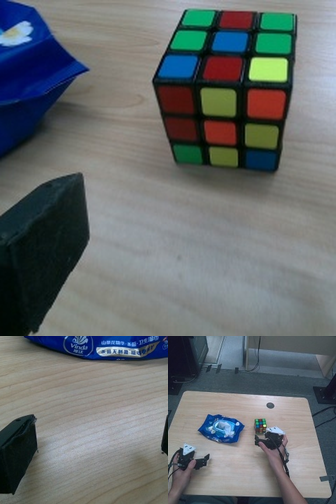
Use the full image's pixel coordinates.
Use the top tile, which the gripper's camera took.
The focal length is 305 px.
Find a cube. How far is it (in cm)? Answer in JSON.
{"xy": [224, 87], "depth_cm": 12.1}
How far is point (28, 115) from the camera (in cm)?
17.7
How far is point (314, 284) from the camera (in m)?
0.127
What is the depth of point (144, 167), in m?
0.172
